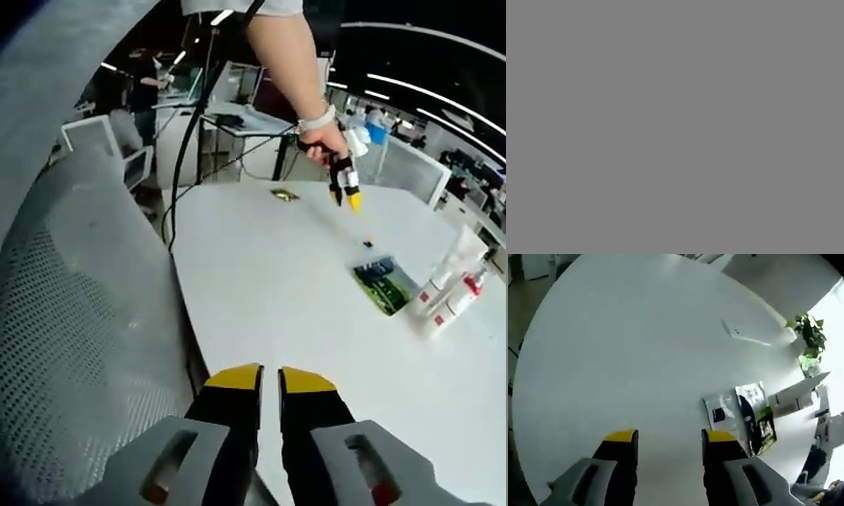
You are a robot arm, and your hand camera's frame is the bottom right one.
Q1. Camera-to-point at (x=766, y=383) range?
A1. 0.269 m

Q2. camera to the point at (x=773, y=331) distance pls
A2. 0.509 m

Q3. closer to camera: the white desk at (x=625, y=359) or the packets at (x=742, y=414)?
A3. the white desk

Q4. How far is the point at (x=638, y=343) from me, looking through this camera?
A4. 0.172 m

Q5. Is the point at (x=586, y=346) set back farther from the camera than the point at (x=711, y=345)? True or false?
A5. false

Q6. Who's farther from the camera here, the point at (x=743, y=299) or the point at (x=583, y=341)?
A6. the point at (x=743, y=299)

